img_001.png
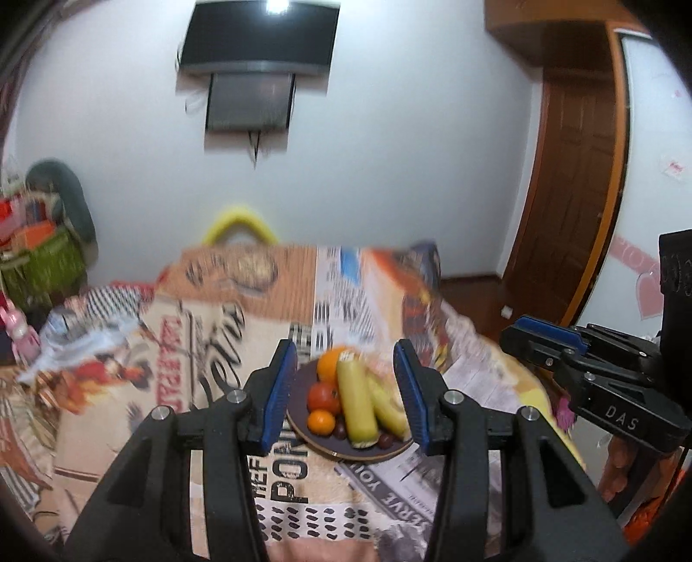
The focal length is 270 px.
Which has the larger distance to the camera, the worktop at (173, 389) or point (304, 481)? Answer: the worktop at (173, 389)
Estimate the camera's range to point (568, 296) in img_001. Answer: about 146.5 cm
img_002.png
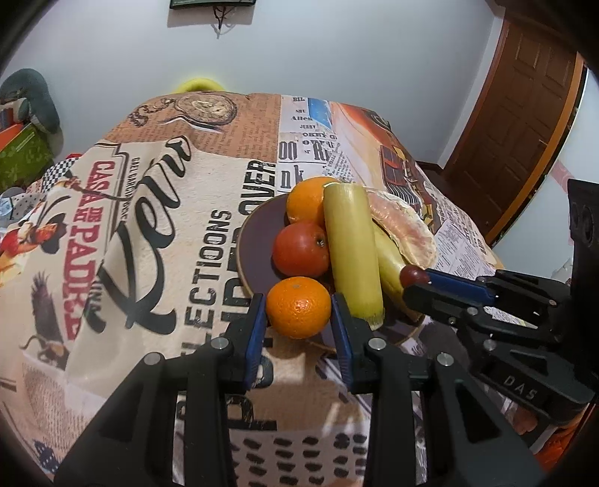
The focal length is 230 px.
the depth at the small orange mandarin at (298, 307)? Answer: about 10.4 cm
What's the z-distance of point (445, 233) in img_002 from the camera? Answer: about 29.9 cm
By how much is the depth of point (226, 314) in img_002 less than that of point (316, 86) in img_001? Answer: 89.6 cm
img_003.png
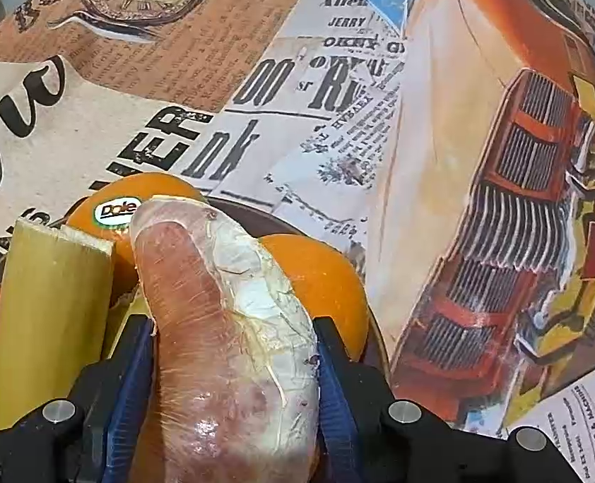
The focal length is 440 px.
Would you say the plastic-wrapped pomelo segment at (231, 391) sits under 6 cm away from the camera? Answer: no
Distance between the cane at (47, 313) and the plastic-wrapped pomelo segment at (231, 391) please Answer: about 5.7 cm
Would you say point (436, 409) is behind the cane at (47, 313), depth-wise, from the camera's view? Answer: yes
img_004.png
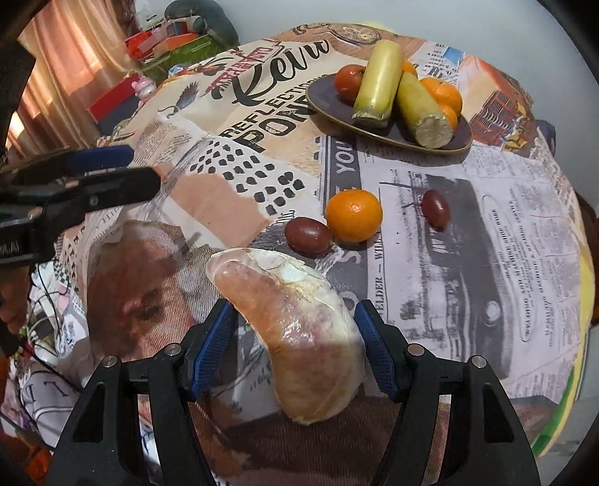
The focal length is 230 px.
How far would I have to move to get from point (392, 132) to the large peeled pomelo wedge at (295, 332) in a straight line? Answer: about 20.0 cm
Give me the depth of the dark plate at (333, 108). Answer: about 20.6 cm
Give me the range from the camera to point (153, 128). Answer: about 28.6 cm
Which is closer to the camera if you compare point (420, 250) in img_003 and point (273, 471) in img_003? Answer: point (273, 471) in img_003
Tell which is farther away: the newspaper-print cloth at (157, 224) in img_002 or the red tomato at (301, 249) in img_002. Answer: the newspaper-print cloth
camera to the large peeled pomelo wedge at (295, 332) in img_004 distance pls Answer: about 9.7 cm
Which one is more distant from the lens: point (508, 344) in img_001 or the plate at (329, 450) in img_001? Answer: the plate at (329, 450) in img_001
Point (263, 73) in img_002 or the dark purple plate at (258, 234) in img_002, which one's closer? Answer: the dark purple plate at (258, 234) in img_002
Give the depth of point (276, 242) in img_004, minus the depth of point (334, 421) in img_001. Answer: -14.6 cm
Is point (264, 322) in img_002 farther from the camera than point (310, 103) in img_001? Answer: no
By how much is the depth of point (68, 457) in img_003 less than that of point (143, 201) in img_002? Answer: 13.3 cm
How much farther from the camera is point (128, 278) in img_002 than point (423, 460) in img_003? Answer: 9.0 cm
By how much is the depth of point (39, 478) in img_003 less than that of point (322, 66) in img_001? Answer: 91.1 cm
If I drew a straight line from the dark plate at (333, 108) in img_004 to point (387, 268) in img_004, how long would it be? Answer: about 17.4 cm
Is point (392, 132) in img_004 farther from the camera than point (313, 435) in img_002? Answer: yes
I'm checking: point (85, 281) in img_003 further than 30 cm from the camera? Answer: no
